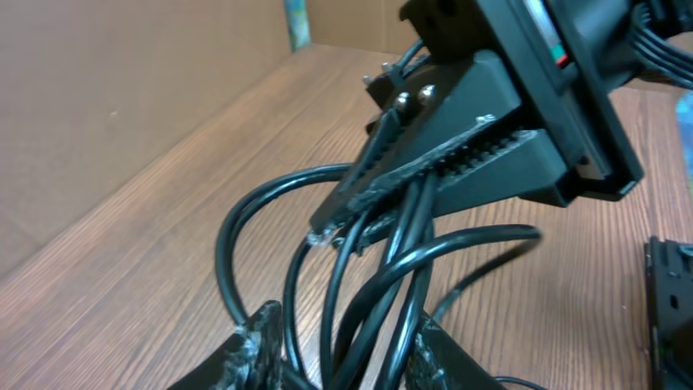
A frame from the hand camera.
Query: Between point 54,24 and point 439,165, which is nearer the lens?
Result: Point 439,165
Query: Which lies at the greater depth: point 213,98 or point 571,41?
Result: Point 213,98
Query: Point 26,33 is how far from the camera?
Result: 430 mm
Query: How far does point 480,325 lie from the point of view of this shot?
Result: 378 mm
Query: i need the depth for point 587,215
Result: 468 mm
